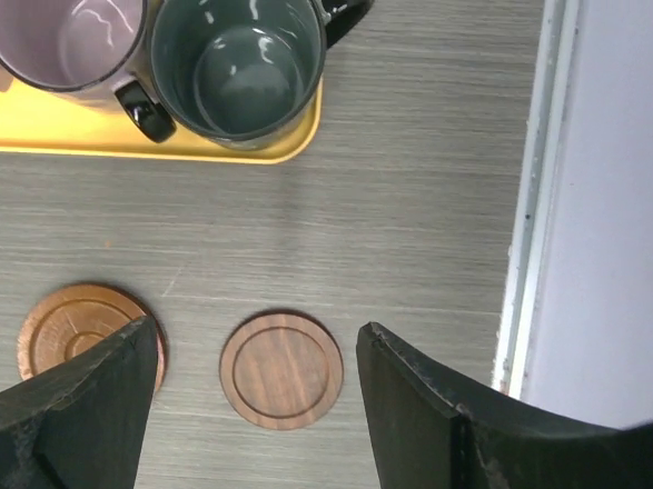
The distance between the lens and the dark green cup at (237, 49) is 12.2 inches.
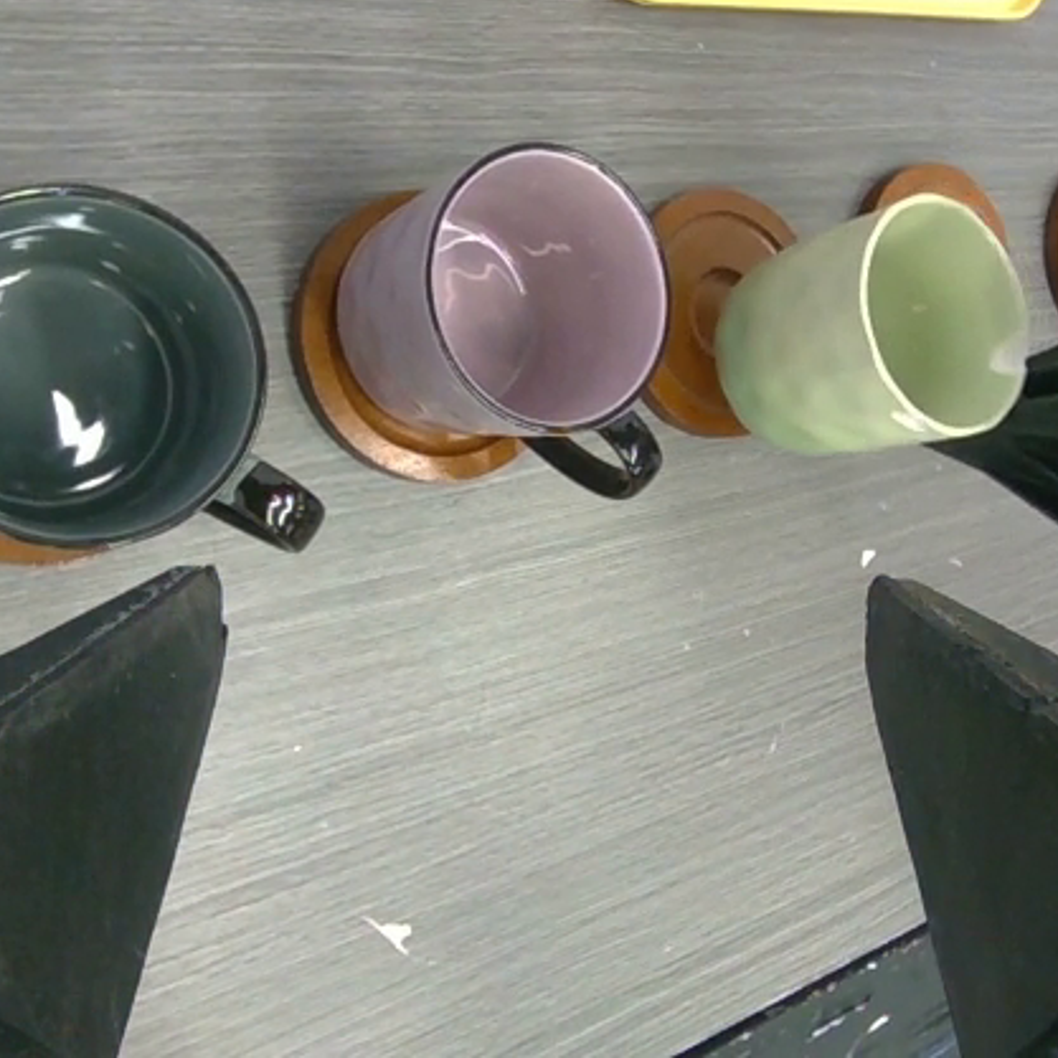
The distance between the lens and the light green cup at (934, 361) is 16.8 inches.
